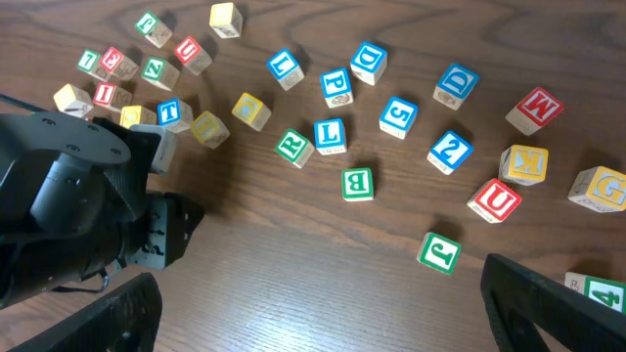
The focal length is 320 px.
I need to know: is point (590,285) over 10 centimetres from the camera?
yes
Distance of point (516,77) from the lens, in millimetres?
335
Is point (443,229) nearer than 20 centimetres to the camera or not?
no
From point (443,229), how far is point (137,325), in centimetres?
30.3
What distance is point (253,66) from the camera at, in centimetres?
41.2
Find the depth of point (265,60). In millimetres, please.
409
